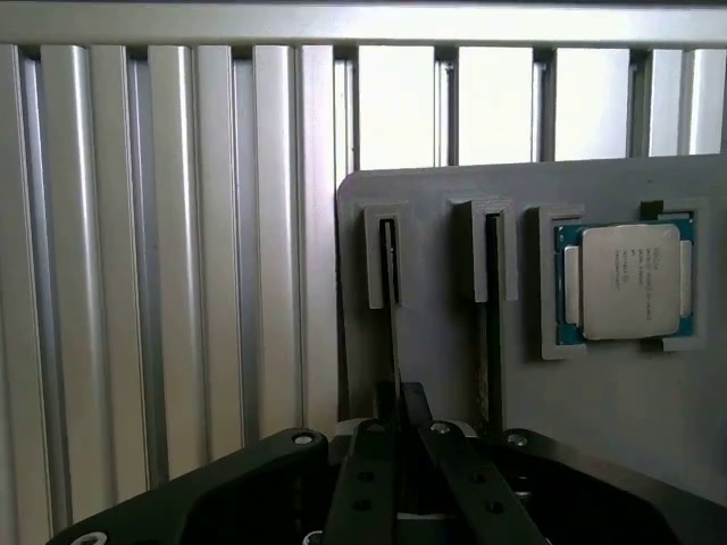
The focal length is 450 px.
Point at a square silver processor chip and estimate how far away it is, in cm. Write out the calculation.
Location: (629, 261)
Endpoints: (629, 225), (633, 338)
Span in the image = sqrt((633 - 629)^2 + (338 - 225)^2) = 113 px
Physical span ≈ 4.2 cm
Depth = focal length * physical span / span in the image = 450 * 4.2 / 113 = 16.7 cm
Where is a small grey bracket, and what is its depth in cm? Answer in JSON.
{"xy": [675, 207], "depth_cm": 16.6}
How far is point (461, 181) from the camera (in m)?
0.174
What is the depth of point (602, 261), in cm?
16.4
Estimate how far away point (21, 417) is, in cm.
18.0
